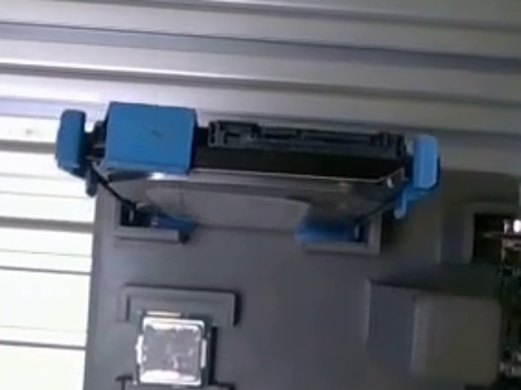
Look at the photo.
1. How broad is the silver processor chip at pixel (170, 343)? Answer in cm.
3
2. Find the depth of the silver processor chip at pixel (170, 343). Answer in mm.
360
